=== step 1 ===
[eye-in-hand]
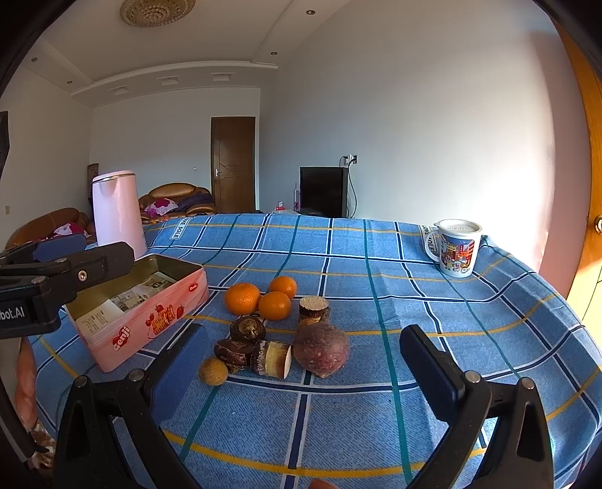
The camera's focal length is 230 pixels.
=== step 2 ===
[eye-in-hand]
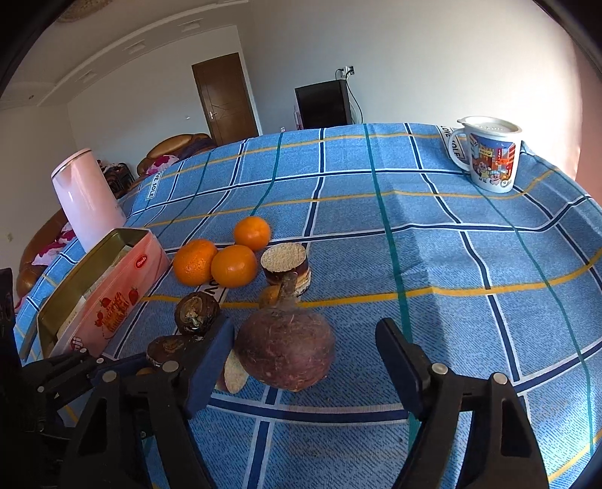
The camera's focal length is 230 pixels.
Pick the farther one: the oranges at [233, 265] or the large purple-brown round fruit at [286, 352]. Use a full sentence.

In terms of distance to the camera, between the oranges at [233, 265] and the large purple-brown round fruit at [286, 352] the larger belongs to the oranges.

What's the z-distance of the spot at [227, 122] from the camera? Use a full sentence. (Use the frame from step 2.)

Measured from the camera, the spot at [227, 122] is 3.56 m away.

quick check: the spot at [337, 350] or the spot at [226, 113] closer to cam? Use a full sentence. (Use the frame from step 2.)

Weighing the spot at [337, 350] against the spot at [226, 113] for camera distance, the nearer is the spot at [337, 350].

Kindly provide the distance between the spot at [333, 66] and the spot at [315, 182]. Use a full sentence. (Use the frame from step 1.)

Measured point to point, the spot at [333, 66] and the spot at [315, 182] are 1.23 m apart.

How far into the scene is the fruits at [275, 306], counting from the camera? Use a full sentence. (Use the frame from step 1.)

From where the picture was taken, the fruits at [275, 306] is about 0.27 m away.

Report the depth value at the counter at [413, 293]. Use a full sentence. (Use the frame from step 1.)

The camera is separated from the counter at [413, 293] by 0.33 m.

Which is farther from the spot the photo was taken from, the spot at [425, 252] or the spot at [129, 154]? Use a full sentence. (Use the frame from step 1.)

Given the spot at [425, 252] and the spot at [129, 154], the farther one from the lens is the spot at [129, 154].

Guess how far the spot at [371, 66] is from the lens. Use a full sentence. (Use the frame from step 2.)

Along the camera's viewing axis, the spot at [371, 66] is 1.03 m out.

